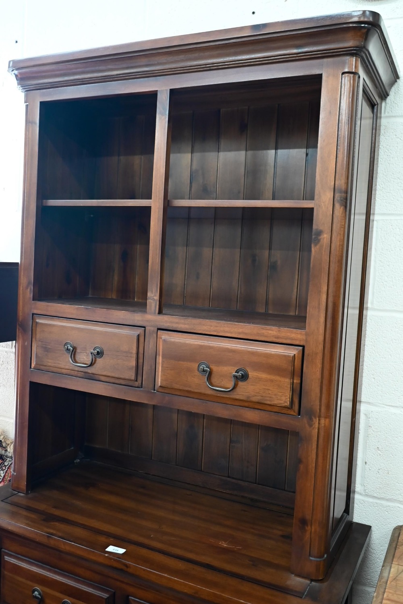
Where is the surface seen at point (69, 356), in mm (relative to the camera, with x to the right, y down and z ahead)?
(-419, 174, 1607)

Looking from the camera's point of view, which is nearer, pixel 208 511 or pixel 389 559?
pixel 389 559

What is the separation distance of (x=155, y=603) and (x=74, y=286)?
107cm

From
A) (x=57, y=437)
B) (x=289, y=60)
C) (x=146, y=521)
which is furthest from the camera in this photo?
(x=57, y=437)

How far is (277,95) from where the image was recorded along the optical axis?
1537mm

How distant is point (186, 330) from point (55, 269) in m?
0.61

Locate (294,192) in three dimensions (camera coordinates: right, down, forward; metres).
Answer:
(0.30, -0.35, 1.62)

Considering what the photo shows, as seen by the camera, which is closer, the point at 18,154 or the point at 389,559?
the point at 389,559

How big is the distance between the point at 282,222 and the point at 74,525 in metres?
1.12

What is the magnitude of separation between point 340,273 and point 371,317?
41 cm

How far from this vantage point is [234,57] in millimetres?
1313

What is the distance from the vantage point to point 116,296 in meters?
1.92

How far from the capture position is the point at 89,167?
192cm

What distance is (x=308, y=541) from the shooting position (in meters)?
1.29

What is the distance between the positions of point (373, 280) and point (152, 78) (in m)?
0.89

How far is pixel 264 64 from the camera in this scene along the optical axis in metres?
1.30

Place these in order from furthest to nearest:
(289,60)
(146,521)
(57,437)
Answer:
(57,437), (146,521), (289,60)

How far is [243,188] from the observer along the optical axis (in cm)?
169

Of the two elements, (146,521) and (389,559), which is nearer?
(389,559)

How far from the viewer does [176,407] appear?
144 centimetres

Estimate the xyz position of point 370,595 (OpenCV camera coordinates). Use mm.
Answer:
(537, 932, 1611)

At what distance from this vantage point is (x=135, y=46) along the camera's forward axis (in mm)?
1400

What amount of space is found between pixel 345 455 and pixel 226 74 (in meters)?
1.12
